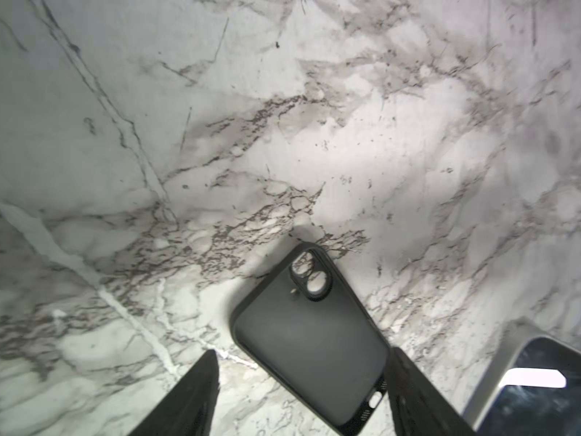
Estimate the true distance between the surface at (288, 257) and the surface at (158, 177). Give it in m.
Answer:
~0.083 m
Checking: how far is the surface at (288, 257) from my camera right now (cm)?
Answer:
~15.4 cm
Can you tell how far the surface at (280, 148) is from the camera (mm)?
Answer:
~149 mm
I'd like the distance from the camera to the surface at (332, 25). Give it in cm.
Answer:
~15.7 cm
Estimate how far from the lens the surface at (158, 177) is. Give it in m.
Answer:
~0.124 m
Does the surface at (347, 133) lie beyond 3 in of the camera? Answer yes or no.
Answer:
yes
